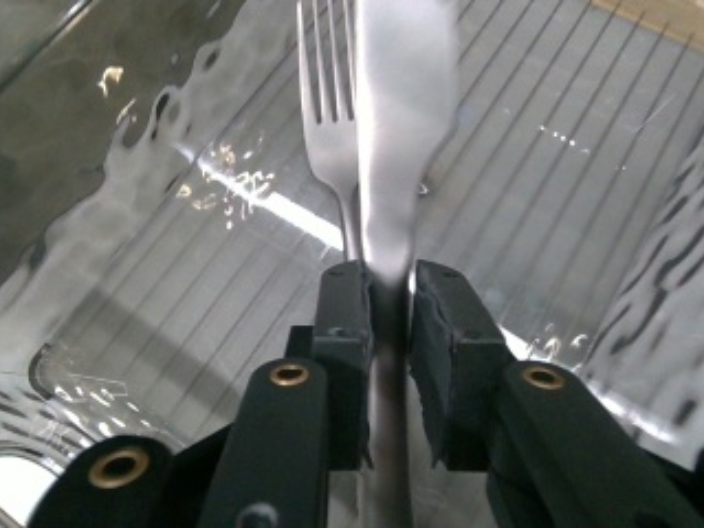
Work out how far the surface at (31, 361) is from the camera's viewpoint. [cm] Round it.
That's 15 centimeters.
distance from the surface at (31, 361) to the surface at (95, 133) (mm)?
Roughly 81 millimeters in a straight line.
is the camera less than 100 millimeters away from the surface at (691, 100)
no
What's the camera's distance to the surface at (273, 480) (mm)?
Looks like 50 millimeters.
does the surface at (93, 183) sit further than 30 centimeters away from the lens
no
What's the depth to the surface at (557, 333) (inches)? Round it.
Close to 6 inches.
